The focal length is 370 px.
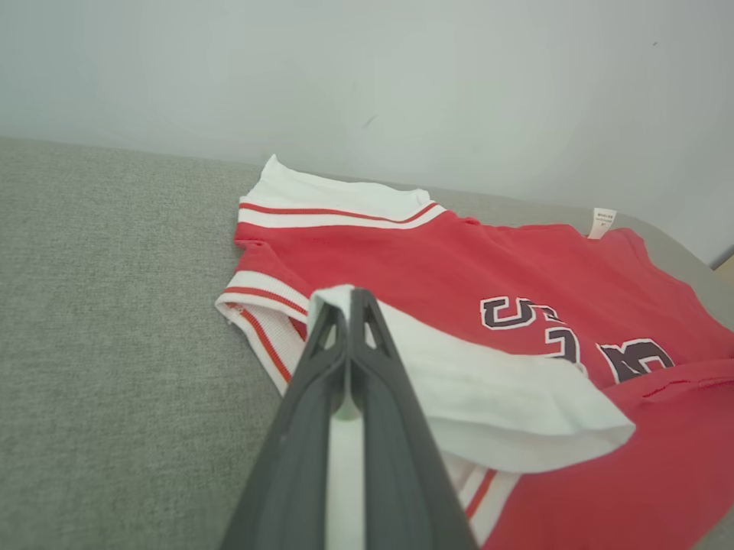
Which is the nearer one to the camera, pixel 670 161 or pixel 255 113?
pixel 255 113

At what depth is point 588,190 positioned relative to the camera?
703 millimetres

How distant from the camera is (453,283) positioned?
25.4 centimetres

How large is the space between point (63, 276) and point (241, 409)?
104 millimetres

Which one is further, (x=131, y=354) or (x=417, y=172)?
(x=417, y=172)

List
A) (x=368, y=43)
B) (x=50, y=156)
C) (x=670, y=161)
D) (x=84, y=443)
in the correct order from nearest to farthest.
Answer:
(x=84, y=443) < (x=50, y=156) < (x=368, y=43) < (x=670, y=161)

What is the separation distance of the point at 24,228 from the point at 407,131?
17.14 inches

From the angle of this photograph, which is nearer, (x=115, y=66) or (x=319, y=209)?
(x=319, y=209)

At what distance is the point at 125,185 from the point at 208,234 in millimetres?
71

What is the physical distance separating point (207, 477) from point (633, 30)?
695 mm

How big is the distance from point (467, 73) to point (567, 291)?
0.33 m

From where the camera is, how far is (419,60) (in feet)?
1.47

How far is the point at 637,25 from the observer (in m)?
0.51

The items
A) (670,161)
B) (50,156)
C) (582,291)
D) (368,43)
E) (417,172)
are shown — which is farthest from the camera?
(670,161)

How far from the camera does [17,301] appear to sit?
14.1 centimetres

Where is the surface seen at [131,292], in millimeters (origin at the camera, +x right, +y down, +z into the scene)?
(-109, 8, 164)

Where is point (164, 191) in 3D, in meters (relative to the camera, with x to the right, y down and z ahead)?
(-0.132, -0.055, 0.235)

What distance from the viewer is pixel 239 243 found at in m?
0.20

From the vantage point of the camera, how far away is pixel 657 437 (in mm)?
211

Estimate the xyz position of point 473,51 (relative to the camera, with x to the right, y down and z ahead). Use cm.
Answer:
(12.9, -27.0, 46.1)

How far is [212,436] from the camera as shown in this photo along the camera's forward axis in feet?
0.43

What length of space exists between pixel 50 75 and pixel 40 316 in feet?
1.08

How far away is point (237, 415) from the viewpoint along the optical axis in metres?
0.14
